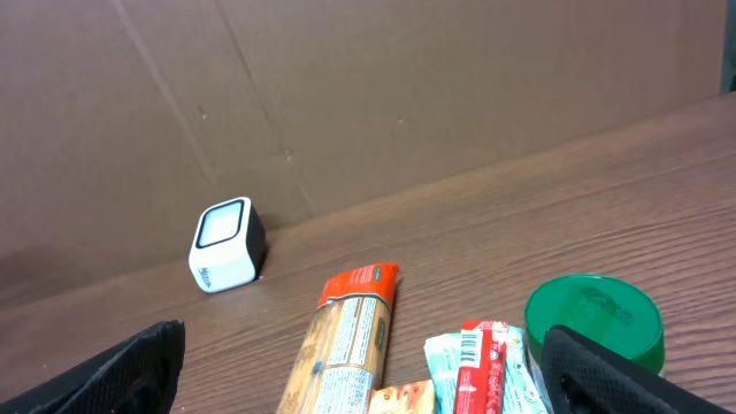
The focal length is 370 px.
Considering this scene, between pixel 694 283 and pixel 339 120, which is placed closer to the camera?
pixel 694 283

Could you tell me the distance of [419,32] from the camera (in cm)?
52.6

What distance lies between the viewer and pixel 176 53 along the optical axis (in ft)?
1.809

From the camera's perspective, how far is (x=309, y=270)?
502 mm

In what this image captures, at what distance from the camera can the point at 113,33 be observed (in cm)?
54.3

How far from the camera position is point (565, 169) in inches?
20.09

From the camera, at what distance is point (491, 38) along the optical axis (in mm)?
526

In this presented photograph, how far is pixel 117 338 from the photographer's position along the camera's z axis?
51.1 centimetres

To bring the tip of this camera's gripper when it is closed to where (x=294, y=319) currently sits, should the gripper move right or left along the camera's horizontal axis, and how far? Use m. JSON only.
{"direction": "left", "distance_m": 0.078}

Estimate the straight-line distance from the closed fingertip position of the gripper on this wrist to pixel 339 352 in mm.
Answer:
224

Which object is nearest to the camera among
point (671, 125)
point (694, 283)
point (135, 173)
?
point (694, 283)

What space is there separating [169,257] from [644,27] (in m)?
0.862

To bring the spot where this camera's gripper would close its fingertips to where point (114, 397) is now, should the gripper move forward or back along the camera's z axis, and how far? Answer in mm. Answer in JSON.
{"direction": "back", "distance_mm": 24}

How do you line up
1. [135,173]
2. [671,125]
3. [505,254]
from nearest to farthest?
[505,254] → [671,125] → [135,173]

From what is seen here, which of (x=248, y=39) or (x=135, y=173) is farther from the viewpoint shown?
(x=135, y=173)

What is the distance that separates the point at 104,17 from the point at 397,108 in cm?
44.6

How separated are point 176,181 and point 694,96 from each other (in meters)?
0.828

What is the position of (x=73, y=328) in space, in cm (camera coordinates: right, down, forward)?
(-46.3, 19.5, 58.6)

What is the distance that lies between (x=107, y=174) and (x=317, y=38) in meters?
0.438

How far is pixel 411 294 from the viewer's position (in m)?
0.389

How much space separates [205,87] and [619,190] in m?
0.583

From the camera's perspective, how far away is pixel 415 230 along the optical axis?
1.646ft

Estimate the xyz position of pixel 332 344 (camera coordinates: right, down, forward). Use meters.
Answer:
(-0.027, 0.117, 0.313)

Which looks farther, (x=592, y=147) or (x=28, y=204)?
(x=28, y=204)

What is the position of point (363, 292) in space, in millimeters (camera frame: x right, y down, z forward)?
(-1, 84, 358)

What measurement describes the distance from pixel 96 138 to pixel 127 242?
0.202m

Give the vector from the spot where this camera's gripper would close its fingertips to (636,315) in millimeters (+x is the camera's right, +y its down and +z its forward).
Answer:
(139, 22, 94)
